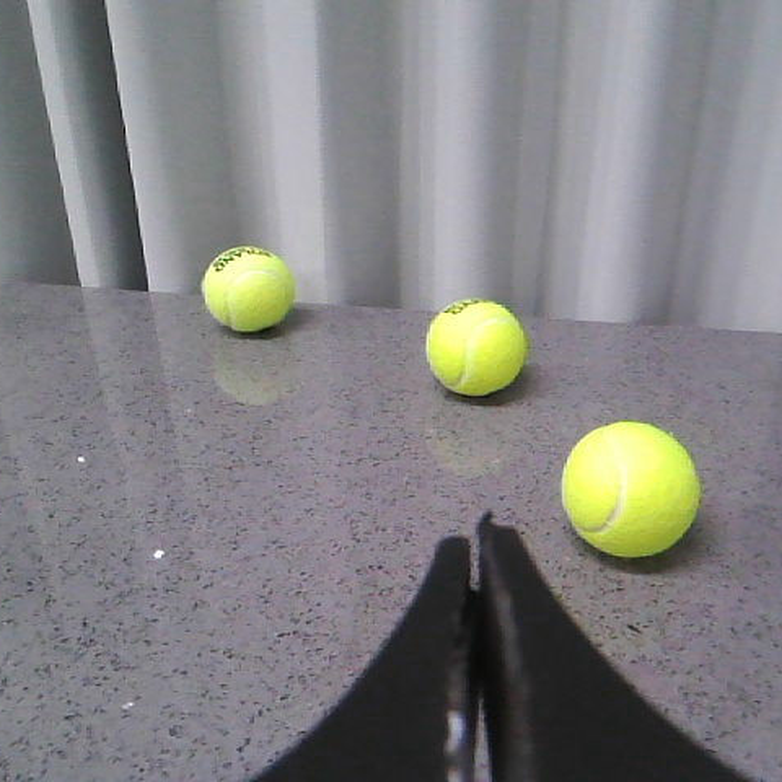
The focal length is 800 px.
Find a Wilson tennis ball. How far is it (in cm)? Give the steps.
Position in the image: (248, 284)
Edge pixels: (202, 289), (294, 289)
Size in pixels = 294 - 202 = 92 px
Physical size ≈ 6.8 cm
Depth = focal length · physical size / size in pixels = 800 · 6.8 / 92 = 59.1 cm
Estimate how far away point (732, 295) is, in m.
0.70
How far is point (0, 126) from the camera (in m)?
0.69
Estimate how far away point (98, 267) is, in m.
0.71
